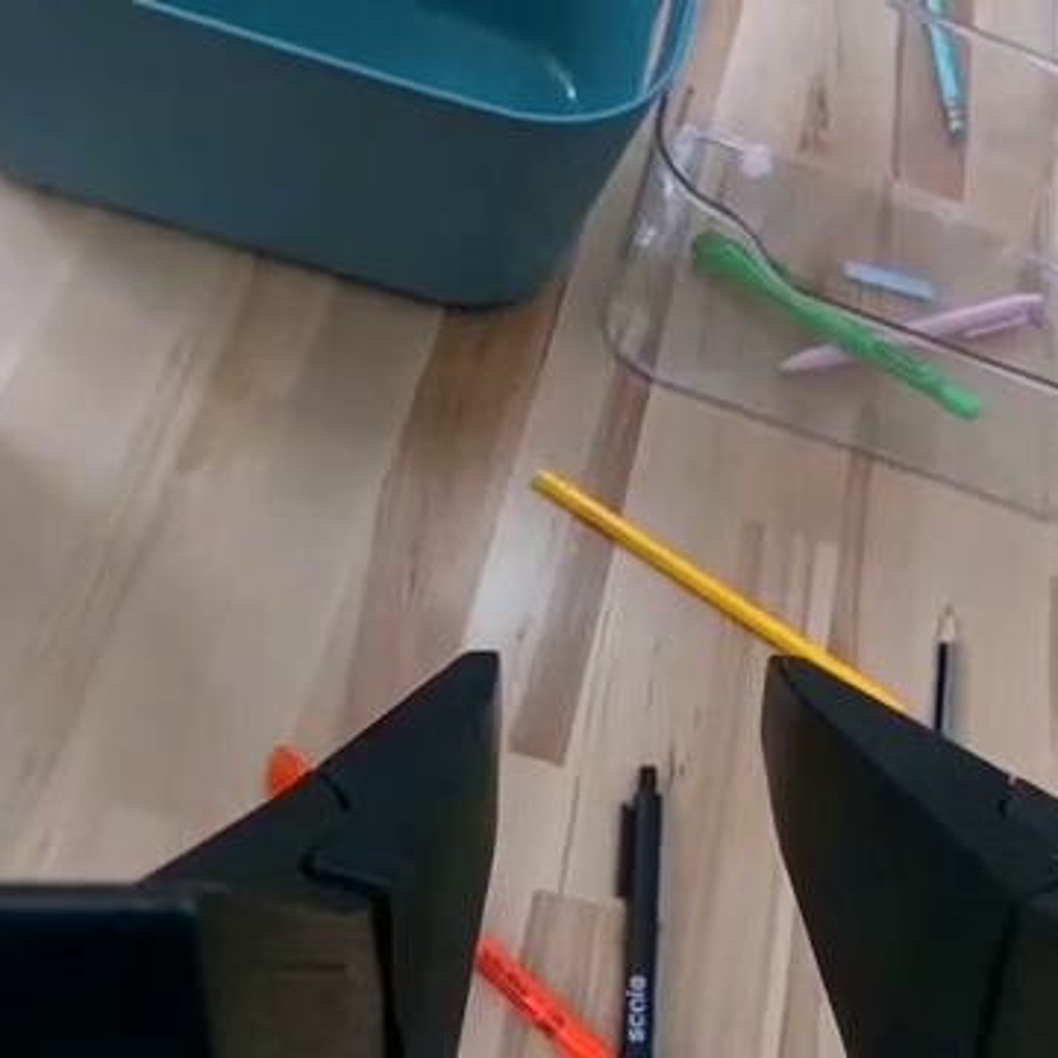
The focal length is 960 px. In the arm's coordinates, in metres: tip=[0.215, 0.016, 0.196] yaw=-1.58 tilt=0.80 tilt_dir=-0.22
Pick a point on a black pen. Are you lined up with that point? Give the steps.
Black pen: at (645, 809)
Spot straight below the gripper: (456, 876)
Offset right in the image ≈ 0.061 m
Offset up in the image ≈ 0.023 m
Image right, in the arm's axes = (cos(yaw), sin(yaw)) = (cos(-1.58), sin(-1.58)) = (-0.009, -1.000)
Image up, in the arm's axes = (-sin(yaw), cos(yaw)) = (1.000, -0.009)
Move = offset right · image right + offset up · image up = 0.061 · (-0.009, -1.000) + 0.023 · (1.000, -0.009) = (0.022, -0.061) m
Target = tip + move = (0.215, 0.016) + (0.022, -0.061) = (0.237, -0.045) m
Length of the move = √(0.022² + (-0.061)²) = 0.065 m
Lined up (within 0.02 m)? 0.065 ≥ 0.02, so no
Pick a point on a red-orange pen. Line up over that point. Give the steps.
Red-orange pen: at (506, 974)
Spot straight below the gripper: (456, 876)
Offset right in the image ≈ 0.016 m
Offset up in the image ≈ -0.028 m
Image right, in the arm's axes = (cos(yaw), sin(yaw)) = (cos(-1.58), sin(-1.58)) = (-0.009, -1.000)
Image up, in the arm's axes = (-sin(yaw), cos(yaw)) = (1.000, -0.009)
Move = offset right · image right + offset up · image up = 0.016 · (-0.009, -1.000) + (-0.028) · (1.000, -0.009) = (-0.028, -0.016) m
Target = tip + move = (0.215, 0.016) + (-0.028, -0.016) = (0.187, 0.000) m
Length of the move = √((-0.028)² + (-0.016)²) = 0.032 m
Lined up already (within 0.02 m)? 0.032 ≥ 0.02, so no
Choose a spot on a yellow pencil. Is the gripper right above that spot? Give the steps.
Yellow pencil: at (551, 486)
Spot straight below the gripper: (456, 876)
Offset right in the image ≈ 0.029 m
Offset up in the image ≈ 0.139 m
Image right, in the arm's axes = (cos(yaw), sin(yaw)) = (cos(-1.58), sin(-1.58)) = (-0.009, -1.000)
Image up, in the arm's axes = (-sin(yaw), cos(yaw)) = (1.000, -0.009)
Move = offset right · image right + offset up · image up = 0.029 · (-0.009, -1.000) + 0.139 · (1.000, -0.009) = (0.139, -0.030) m
Target = tip + move = (0.215, 0.016) + (0.139, -0.030) = (0.354, -0.014) m
Length of the move = √(0.139² + (-0.030)²) = 0.142 m
Lined up (within 0.02 m)? 0.142 ≥ 0.02, so no
